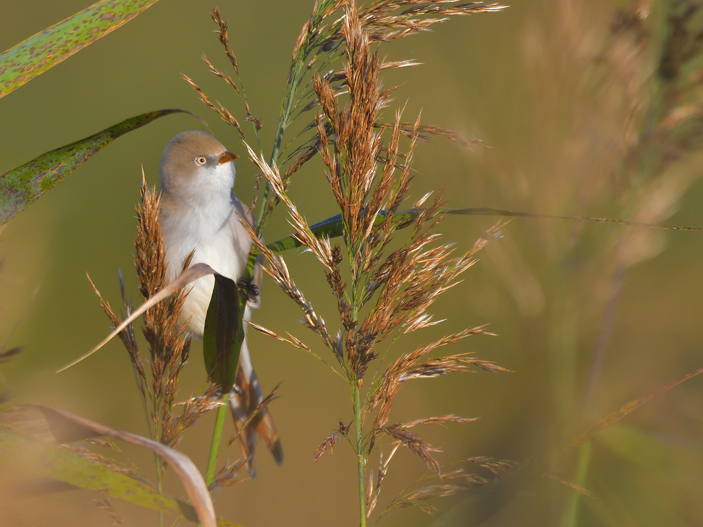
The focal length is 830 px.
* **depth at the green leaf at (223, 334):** 33.4 centimeters
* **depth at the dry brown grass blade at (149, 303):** 29.4 centimeters
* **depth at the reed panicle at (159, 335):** 33.9 centimeters
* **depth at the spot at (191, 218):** 50.1 centimeters
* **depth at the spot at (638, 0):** 40.0 centimeters
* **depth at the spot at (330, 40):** 35.1 centimeters
